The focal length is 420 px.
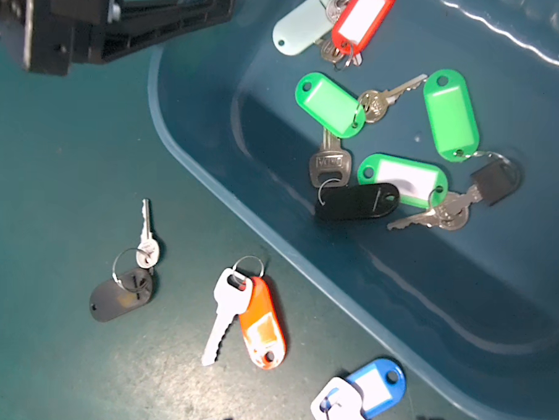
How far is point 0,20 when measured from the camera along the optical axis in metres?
0.162

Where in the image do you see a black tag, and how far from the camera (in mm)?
(359,200), 225 mm

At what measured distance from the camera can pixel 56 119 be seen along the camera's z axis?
0.318m

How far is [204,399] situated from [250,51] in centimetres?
19.8

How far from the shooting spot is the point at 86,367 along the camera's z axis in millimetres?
271

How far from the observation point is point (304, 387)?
22.5 cm

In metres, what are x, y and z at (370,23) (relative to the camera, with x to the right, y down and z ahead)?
(0.054, -0.101, 0.244)

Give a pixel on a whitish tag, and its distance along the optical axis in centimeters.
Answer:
(300, 30), 25.5 centimeters

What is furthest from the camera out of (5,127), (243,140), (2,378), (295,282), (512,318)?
(5,127)

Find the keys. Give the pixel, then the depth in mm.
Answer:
(376,106), 237 mm

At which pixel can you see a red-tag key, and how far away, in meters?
(260, 322), 0.236 meters

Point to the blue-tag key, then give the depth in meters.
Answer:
[374,386], 0.211 meters

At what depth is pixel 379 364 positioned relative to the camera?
0.697 ft

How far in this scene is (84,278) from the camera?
0.285 metres

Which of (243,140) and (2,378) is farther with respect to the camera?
(2,378)

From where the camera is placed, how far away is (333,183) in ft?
0.775

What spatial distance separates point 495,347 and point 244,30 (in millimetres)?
215

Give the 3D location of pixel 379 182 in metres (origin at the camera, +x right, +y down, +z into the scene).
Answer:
(0.056, -0.014, 0.226)

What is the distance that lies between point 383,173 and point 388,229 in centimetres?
2.9

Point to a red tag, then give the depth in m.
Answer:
[364, 14], 0.245 m

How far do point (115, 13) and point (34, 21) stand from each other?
29 millimetres

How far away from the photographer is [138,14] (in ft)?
0.603

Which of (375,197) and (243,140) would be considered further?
(243,140)
